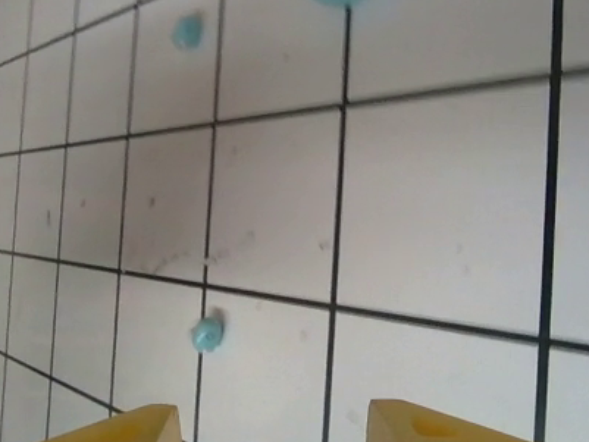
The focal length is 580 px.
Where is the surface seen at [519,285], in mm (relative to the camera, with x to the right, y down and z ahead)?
(86, 25, 228)

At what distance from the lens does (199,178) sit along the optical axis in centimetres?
36.5

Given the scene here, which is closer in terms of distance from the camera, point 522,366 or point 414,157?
point 522,366

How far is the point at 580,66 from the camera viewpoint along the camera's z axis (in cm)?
21.7

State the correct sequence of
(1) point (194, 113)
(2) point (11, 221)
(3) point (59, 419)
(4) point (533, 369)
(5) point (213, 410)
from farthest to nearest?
(2) point (11, 221), (3) point (59, 419), (1) point (194, 113), (5) point (213, 410), (4) point (533, 369)

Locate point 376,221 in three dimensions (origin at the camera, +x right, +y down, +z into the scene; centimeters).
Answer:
(3.8, 0.0, 27.3)

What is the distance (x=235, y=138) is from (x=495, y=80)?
0.513 feet

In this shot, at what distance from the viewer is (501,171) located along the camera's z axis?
9.26 inches

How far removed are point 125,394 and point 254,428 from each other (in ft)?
0.436

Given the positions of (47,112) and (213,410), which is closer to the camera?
(213,410)

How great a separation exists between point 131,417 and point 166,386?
0.309 metres

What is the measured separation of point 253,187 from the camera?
0.331m

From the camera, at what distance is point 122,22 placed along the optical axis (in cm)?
43.9

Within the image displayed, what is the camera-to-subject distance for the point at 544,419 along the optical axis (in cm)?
21.9

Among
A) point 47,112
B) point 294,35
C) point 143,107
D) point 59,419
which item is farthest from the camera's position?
point 47,112

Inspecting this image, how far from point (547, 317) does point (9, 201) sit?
0.520 meters

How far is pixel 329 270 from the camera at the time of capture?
29.0 centimetres

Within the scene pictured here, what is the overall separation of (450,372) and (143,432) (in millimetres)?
191

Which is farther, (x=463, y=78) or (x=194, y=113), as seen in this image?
(x=194, y=113)

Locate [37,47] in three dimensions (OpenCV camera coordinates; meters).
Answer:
(-0.250, -0.169, 0.547)

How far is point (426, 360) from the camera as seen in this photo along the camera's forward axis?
0.828ft

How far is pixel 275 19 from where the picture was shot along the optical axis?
1.071 feet

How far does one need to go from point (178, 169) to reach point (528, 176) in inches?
8.89
